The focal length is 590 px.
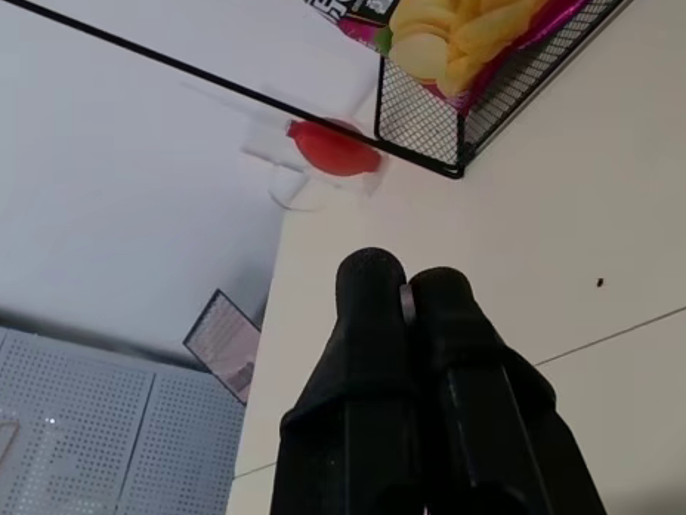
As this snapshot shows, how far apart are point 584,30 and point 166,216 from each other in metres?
0.817

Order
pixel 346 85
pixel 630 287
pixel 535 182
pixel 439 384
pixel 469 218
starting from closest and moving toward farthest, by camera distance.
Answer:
pixel 439 384
pixel 630 287
pixel 535 182
pixel 469 218
pixel 346 85

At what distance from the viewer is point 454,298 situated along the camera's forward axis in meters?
0.087

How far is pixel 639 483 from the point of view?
19.8 centimetres

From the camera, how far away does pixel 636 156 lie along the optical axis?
249 mm

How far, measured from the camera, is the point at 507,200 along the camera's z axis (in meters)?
0.333

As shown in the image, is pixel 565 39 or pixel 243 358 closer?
pixel 565 39

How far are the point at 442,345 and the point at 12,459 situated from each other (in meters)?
1.606

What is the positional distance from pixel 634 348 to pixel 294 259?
0.572m

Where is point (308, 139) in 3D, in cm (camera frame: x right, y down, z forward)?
(-3.1, -10.8, 53.0)

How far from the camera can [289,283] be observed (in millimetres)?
748

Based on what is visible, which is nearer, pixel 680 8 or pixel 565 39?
pixel 680 8

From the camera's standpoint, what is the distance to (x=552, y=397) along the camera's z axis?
2.74 inches

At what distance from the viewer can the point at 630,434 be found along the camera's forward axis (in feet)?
0.682

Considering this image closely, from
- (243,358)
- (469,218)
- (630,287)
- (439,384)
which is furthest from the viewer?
(243,358)

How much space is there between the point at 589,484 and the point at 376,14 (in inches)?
12.18

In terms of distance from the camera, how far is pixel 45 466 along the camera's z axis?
140.2 cm

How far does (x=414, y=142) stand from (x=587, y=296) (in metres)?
0.179

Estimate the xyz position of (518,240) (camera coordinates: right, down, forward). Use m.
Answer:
(0.094, -0.009, 0.311)

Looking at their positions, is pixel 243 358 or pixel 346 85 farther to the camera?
pixel 243 358

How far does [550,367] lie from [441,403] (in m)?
0.210

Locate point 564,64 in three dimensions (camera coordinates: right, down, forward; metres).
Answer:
(0.124, -0.108, 0.321)

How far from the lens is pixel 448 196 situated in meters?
0.407
